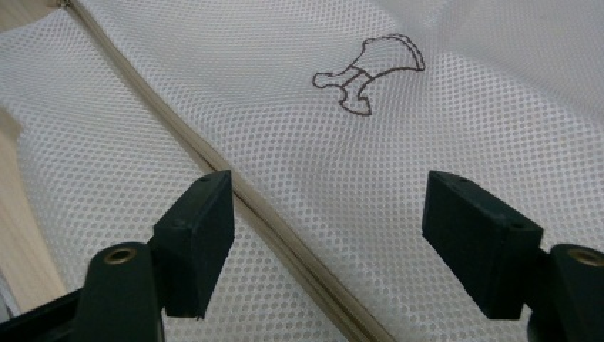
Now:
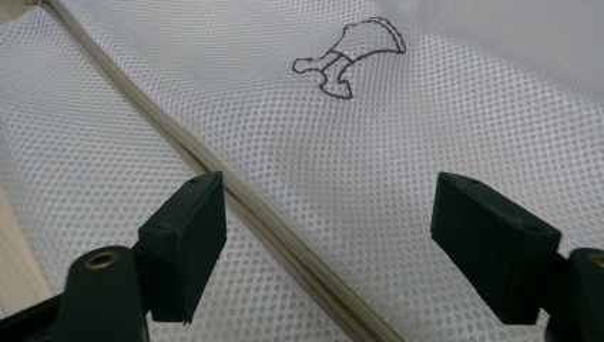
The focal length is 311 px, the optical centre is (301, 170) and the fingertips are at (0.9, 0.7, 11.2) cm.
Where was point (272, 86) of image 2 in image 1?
[293, 100]
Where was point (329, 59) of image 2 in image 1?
[350, 74]
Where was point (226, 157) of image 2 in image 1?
[245, 170]
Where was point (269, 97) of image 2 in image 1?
[290, 112]
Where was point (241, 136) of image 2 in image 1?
[261, 150]
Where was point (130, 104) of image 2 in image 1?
[150, 112]
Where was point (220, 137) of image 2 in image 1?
[240, 150]
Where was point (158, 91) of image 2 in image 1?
[179, 100]
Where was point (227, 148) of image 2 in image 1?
[246, 162]
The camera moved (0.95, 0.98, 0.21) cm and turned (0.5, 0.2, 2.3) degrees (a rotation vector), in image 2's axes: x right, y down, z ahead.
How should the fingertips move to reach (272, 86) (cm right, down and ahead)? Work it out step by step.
In image 1: (293, 100)
Lens distortion: small
Without the rotation = (293, 100) rotated by (-0.5, -0.2, -2.3) degrees = (289, 103)
Disparity in x = 289 − 272 = 17 px
Pixels from centre = 289 − 301 = -12 px
Depth = (focal length × move right − pixels from centre × move ahead) ÷ disparity = (311 × 0.95 − (-12) × 0.21) ÷ 17 = (295.45 − (-2.52)) ÷ 17 = 297.97 ÷ 17 = 17.5 cm
Right of the camera = (x − centre x) × depth ÷ focal length = (272 − 301) × 17.5 ÷ 311 = -1.6 cm
Down from the camera = (y − centre y) × depth ÷ focal length = (86 − 170) × 17.5 ÷ 311 = -4.7 cm
From the fingertips = (right, down, depth) − fingertips = (-1.6, -4.7, 17.5) − (0.9, 0.7, 11.2) = (-2.5, -5.4, 6.3) cm
Would closing now pinch that exact spot? no
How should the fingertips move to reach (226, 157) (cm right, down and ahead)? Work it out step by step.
In image 1: (245, 170)
Lens distortion: small
Without the rotation = (245, 170) rotated by (-0.5, -0.2, -2.3) degrees = (244, 175)
Disparity in x = 244 − 226 = 18 px
Pixels from centre = 244 − 301 = -57 px
Depth = (focal length × move right − pixels from centre × move ahead) ÷ disparity = (311 × 0.95 − (-57) × 0.21) ÷ 18 = (295.45 − (-11.97)) ÷ 18 = 307.42 ÷ 18 = 17.1 cm
Right of the camera = (x − centre x) × depth ÷ focal length = (226 − 301) × 17.1 ÷ 311 = -4.1 cm
Down from the camera = (y − centre y) × depth ÷ focal length = (157 − 170) × 17.1 ÷ 311 = -0.7 cm
From the fingertips = (right, down, depth) − fingertips = (-4.1, -0.7, 17.1) − (0.9, 0.7, 11.2) = (-5.0, -1.4, 5.9) cm
Would closing now pinch that exact spot? no
